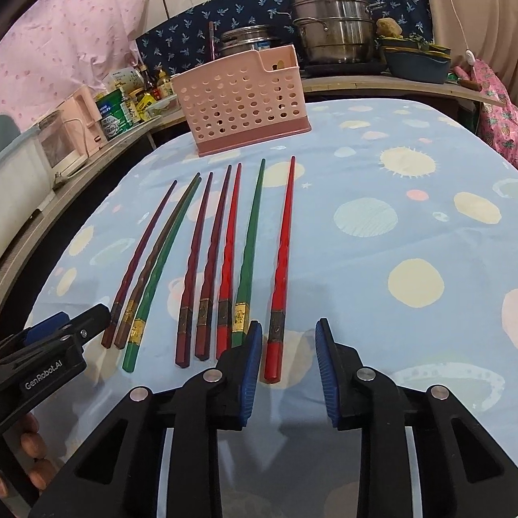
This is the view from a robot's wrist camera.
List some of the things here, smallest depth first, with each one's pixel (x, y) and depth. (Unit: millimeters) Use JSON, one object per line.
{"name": "red chopstick", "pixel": [273, 363], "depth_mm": 119}
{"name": "red chopstick", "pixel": [183, 345], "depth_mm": 134}
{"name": "red chopstick", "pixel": [203, 338], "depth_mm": 135}
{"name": "red chopstick", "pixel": [224, 323], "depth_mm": 139}
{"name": "green chopstick", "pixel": [242, 308], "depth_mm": 143}
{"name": "green chopstick", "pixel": [136, 331], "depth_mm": 148}
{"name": "red chopstick", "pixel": [107, 339], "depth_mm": 150}
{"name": "pink plastic basket", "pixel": [247, 97], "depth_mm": 286}
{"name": "green can", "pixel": [116, 119], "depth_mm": 613}
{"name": "clear plastic container", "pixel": [169, 104], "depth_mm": 661}
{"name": "glass sauce bottle", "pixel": [150, 87], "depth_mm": 767}

